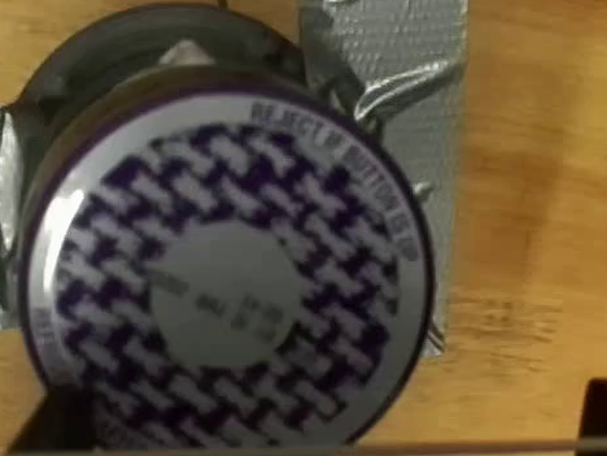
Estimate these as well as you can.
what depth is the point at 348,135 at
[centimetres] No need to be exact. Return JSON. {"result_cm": 14}
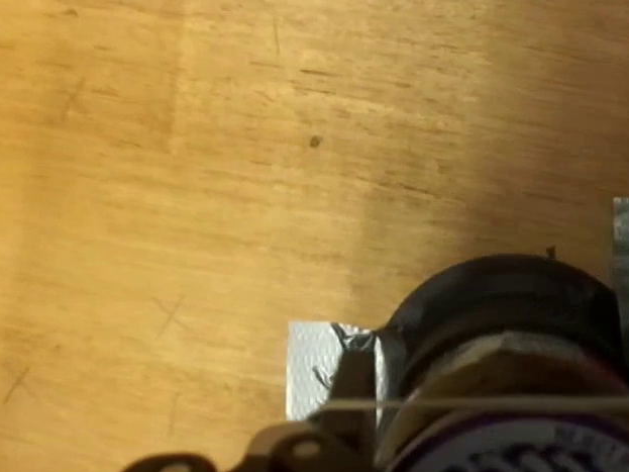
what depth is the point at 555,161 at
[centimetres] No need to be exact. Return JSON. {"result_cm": 24}
